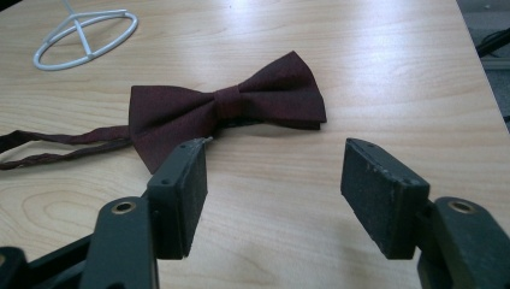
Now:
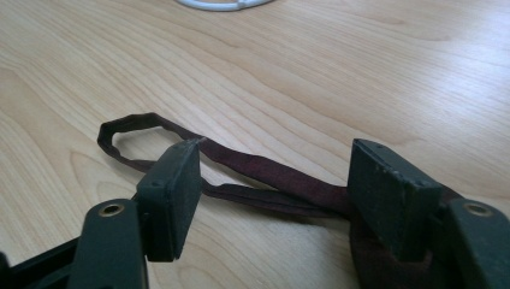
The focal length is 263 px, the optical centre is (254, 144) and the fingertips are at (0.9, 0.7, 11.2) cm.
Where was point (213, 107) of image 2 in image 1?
[71, 118]
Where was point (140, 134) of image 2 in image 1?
[15, 152]
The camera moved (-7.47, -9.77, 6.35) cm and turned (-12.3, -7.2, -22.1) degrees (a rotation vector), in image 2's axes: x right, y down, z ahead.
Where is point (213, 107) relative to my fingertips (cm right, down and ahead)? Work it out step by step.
Match in image 1: (71, 118)
Lens distortion: small
Without the rotation = (71, 118) rotated by (12.3, 7.2, 22.1) degrees = (138, 2)
Shift in y = 2 - 107 = -105 px
Pixels from centre = 2 - 144 = -142 px
Depth = (focal length * move down - pixels from centre * move ahead) / shift = (263 * (-9.77) - (-142) * 6.35) / (-105) = (-2569.51 - (-901.7)) / (-105) = -1667.81 / (-105) = 15.9 cm
Right of the camera = (x - centre x) * depth / focal length = (213 - 254) * 15.9 / 263 = -2.5 cm
Down from the camera = (y - centre y) * depth / focal length = (107 - 144) * 15.9 / 263 = -2.2 cm
Offset = (right, down, depth) - fingertips = (-2.5, -2.2, 15.9) - (0.9, 0.7, 11.2) = (-3.4, -2.9, 4.7) cm
Between the fingers? no
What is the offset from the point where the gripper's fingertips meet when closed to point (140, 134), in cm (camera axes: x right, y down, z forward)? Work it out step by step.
Match in image 1: (15, 152)
Lens distortion: small
Without the rotation = (15, 152) rotated by (12.3, 7.2, 22.1) degrees = (83, 17)
Shift in y = 17 - 134 = -117 px
Pixels from centre = 17 - 144 = -127 px
Depth = (focal length * move down - pixels from centre * move ahead) / shift = (263 * (-9.77) - (-127) * 6.35) / (-117) = (-2569.51 - (-806.45)) / (-117) = -1763.06 / (-117) = 15.1 cm
Right of the camera = (x - centre x) * depth / focal length = (140 - 254) * 15.1 / 263 = -6.5 cm
Down from the camera = (y - centre y) * depth / focal length = (134 - 144) * 15.1 / 263 = -0.6 cm
Offset = (right, down, depth) - fingertips = (-6.5, -0.6, 15.1) - (0.9, 0.7, 11.2) = (-7.4, -1.3, 3.9) cm
Between the fingers? no
